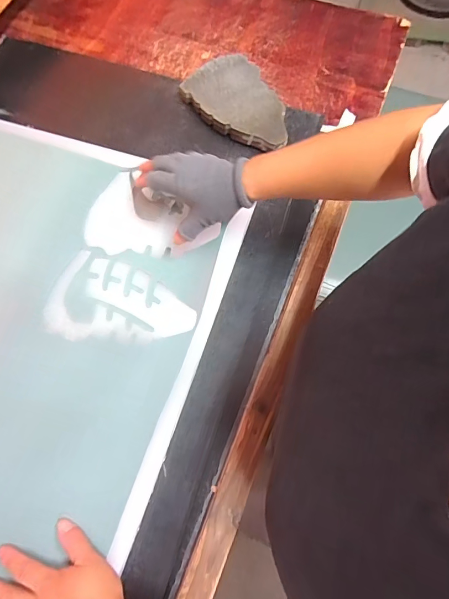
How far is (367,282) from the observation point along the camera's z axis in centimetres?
25.6

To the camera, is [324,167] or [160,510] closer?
[324,167]

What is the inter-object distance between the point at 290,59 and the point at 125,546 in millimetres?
735

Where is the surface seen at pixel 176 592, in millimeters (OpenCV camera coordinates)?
(-49, 303, 390)

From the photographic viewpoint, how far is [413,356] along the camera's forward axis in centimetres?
19.9

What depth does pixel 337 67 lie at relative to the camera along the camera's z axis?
624mm

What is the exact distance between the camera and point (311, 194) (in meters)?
0.413

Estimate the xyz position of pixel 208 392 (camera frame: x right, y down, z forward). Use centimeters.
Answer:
(-2.0, 11.5, 46.7)

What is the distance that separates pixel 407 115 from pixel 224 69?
0.353 meters

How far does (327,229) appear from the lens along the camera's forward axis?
50.5 cm

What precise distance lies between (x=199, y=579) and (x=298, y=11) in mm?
849

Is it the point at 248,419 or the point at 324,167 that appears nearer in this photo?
the point at 324,167

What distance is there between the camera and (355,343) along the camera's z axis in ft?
0.776

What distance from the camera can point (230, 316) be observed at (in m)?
0.499

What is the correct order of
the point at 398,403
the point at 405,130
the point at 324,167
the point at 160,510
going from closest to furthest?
the point at 398,403 → the point at 405,130 → the point at 324,167 → the point at 160,510

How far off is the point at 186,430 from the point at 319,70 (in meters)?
0.596

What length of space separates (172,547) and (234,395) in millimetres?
177

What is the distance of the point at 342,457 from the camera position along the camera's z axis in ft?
0.682

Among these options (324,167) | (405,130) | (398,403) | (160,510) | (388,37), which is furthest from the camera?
(388,37)

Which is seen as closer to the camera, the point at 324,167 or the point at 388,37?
the point at 324,167

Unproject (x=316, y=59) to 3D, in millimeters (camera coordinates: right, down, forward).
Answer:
(151, -396, 626)

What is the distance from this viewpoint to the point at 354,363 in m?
0.229
